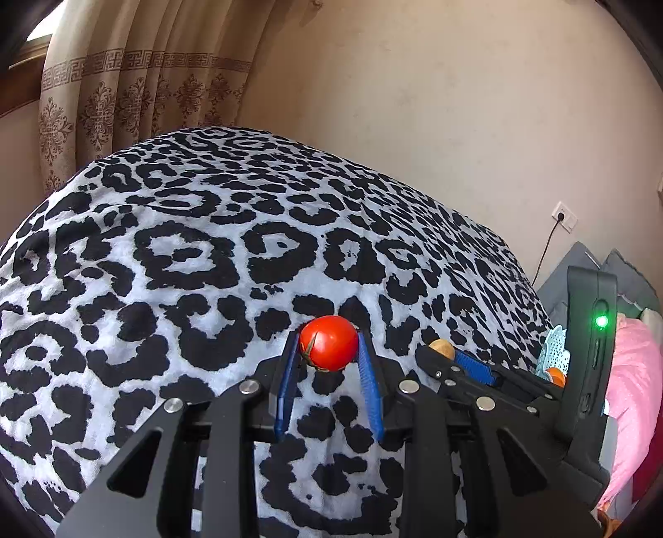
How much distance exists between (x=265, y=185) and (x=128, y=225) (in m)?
0.173

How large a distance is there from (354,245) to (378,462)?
0.203 meters

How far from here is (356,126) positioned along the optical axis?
857 mm

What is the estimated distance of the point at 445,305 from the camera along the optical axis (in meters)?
0.256

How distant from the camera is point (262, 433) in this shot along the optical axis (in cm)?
6.6

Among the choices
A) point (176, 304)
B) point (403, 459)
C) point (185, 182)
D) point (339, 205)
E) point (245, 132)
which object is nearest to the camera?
point (403, 459)

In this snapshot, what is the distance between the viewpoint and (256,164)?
1.104ft

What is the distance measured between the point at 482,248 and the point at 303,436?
17.46 inches

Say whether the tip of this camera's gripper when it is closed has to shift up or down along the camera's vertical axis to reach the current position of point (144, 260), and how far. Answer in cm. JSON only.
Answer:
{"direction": "up", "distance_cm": 4.5}

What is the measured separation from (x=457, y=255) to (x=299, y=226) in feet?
0.800

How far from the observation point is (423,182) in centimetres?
92.2

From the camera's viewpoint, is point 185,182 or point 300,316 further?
point 185,182

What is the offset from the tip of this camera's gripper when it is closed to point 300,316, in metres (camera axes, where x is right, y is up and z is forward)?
(-0.021, 0.003, 0.057)

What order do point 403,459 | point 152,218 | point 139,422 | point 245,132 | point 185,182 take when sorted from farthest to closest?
point 245,132 → point 185,182 → point 152,218 → point 403,459 → point 139,422

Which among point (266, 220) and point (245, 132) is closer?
point (266, 220)

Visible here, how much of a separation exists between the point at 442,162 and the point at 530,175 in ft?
1.358

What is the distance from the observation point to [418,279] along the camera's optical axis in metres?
0.268

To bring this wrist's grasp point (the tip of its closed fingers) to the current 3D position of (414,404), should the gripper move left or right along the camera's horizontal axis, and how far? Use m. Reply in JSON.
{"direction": "right", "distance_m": 0.027}

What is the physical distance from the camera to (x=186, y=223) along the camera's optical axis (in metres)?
0.198

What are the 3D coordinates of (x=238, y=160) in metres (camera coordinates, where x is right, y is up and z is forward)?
(-0.131, 0.163, 0.327)

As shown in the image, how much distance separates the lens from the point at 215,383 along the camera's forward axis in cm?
13.0

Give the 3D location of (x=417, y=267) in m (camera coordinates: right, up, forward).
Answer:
(0.103, 0.007, 0.281)

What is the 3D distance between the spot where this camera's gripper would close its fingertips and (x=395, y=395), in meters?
0.059

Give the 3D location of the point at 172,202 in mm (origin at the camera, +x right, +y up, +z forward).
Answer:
(-155, 70, 212)

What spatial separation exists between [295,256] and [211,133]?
1.034 ft

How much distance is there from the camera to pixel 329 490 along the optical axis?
105 mm
